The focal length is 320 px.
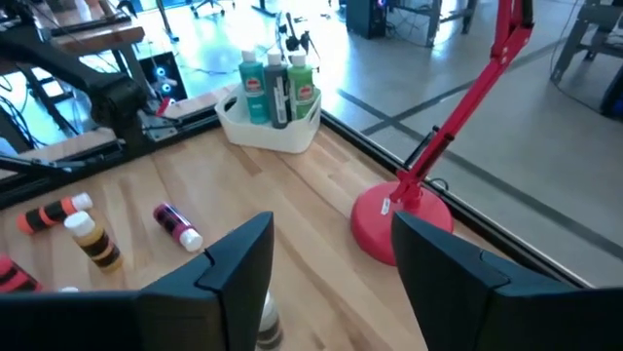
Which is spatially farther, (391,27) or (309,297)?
(391,27)

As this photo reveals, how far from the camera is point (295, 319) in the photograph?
0.385 meters

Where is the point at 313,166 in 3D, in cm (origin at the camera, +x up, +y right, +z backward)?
(1.2, 0.7, -60.1)

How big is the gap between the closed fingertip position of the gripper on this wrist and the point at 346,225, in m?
0.388

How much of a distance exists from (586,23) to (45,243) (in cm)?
313.6

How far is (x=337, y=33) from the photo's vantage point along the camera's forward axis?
367.6 centimetres

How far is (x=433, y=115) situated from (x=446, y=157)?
46.4 centimetres

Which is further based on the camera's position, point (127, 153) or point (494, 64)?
point (127, 153)

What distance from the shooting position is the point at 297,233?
48.5cm

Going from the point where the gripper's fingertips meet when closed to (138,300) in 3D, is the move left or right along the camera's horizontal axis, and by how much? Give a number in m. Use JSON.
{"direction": "left", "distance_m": 0.030}

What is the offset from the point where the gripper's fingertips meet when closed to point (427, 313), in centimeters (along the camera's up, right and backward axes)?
(-1.8, 2.0, 2.7)

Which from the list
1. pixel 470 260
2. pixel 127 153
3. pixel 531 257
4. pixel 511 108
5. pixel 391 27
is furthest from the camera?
pixel 391 27

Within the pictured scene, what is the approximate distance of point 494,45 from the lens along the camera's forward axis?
0.367 m

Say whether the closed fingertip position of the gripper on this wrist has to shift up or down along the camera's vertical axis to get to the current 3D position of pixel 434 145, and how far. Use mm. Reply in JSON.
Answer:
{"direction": "up", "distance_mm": 53}

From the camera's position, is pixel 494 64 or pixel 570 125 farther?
pixel 570 125

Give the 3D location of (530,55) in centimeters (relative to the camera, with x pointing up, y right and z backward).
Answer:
(106.9, 201.0, -285.8)

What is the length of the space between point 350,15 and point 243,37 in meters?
1.251

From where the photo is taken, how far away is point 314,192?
0.549 metres

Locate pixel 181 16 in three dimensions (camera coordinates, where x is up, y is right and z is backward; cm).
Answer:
(226.3, -186.2, -455.6)

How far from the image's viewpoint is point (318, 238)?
474 mm

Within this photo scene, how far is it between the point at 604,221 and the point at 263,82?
1.738 meters

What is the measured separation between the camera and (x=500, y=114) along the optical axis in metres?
2.188

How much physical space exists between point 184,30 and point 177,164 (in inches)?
161.41

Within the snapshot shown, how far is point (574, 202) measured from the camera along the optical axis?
1569mm

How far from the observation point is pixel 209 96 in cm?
83.3

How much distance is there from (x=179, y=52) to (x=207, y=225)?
11.574ft

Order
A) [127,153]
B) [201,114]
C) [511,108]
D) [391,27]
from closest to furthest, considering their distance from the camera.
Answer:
[127,153], [201,114], [511,108], [391,27]
